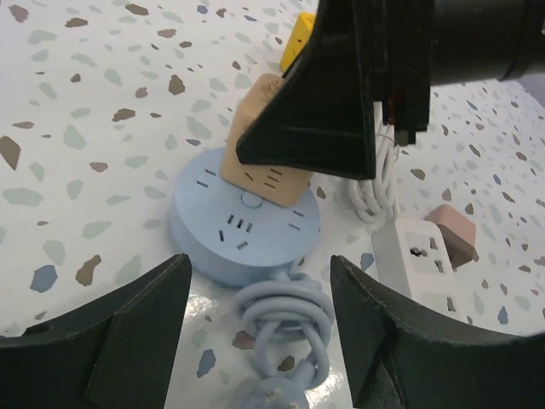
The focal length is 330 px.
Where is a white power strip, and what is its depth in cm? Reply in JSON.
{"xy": [417, 256], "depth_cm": 25.7}
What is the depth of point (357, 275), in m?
0.113
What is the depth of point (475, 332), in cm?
6.7
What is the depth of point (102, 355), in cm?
7.2
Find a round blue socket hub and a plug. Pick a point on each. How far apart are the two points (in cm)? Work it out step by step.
Round blue socket hub: pixel (248, 225), depth: about 20.3 cm
Plug: pixel (451, 234), depth: about 29.0 cm
Gap across the image: about 17.1 cm
Depth gap = 29.0 - 20.3 = 8.7 cm
Distance = sqrt(gap across the image^2 + depth gap^2) = sqrt(17.1^2 + 8.7^2) = 19.2 cm
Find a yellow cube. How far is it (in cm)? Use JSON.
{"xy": [298, 38], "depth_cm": 32.4}
